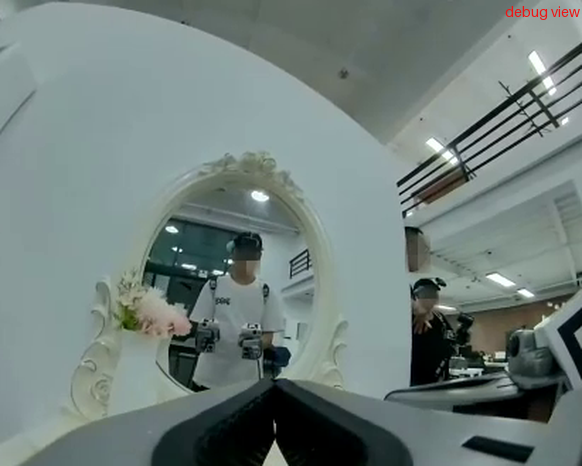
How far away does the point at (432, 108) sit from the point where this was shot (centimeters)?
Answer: 395.1 cm
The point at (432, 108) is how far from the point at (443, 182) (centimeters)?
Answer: 219.5 cm
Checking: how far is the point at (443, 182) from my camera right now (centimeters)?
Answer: 298.6 cm
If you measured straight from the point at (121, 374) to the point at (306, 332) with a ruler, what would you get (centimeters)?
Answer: 42.4 cm
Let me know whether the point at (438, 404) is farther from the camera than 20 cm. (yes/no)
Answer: no
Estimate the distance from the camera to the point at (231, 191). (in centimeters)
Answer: 58.1 cm
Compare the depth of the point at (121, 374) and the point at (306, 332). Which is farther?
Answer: the point at (306, 332)
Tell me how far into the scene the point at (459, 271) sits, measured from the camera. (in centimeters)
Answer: 378.9 cm
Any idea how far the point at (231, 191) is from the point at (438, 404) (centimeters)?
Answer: 59.4 cm
